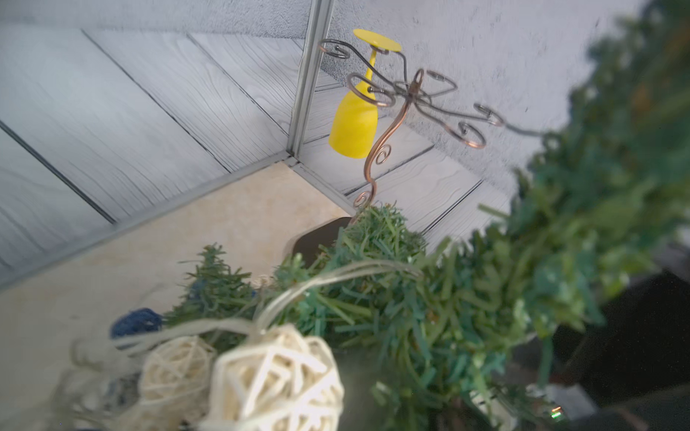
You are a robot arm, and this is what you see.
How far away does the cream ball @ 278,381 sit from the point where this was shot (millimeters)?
about 60mm
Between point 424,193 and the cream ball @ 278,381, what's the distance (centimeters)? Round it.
about 61cm
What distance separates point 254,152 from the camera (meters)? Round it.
about 0.61m
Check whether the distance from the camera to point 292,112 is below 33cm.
no
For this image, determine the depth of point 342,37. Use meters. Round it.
about 0.56m
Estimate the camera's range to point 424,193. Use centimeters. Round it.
about 62cm
